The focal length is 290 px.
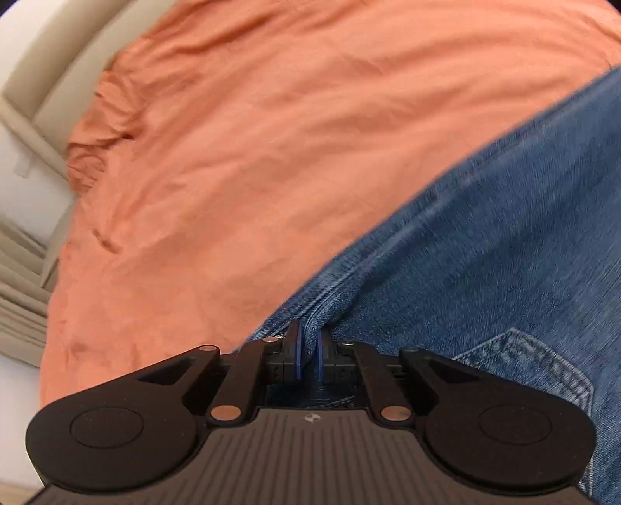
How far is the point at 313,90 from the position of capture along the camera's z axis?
25.6 cm

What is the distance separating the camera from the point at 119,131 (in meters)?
0.53

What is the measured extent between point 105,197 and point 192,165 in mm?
278

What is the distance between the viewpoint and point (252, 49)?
39.5cm

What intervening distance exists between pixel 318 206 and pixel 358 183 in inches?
1.24

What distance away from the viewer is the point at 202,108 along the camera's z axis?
0.36 metres

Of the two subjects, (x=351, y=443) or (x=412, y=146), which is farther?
(x=412, y=146)

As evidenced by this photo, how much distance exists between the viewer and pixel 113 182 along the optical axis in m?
0.43

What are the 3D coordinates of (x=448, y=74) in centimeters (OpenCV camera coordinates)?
(12.2, -16.7, 19.1)

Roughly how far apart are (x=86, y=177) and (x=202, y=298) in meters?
0.73

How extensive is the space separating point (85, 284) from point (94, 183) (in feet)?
1.47

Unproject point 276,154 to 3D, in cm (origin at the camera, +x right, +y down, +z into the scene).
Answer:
(-2.9, -9.2, 22.6)

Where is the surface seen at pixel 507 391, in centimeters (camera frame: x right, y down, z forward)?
(5.4, 3.5, 6.0)

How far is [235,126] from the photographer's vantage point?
0.28m

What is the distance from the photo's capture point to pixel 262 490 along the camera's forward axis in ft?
0.13

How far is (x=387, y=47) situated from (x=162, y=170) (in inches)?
12.35

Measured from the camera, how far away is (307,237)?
187mm

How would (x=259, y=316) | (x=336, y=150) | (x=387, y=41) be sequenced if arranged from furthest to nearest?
1. (x=387, y=41)
2. (x=336, y=150)
3. (x=259, y=316)

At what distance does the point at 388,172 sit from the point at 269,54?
0.34 m

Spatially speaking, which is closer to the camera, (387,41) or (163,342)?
(163,342)

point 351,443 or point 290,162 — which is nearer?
point 351,443

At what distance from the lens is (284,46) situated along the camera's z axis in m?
0.35

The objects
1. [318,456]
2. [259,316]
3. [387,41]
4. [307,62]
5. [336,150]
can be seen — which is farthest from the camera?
[307,62]
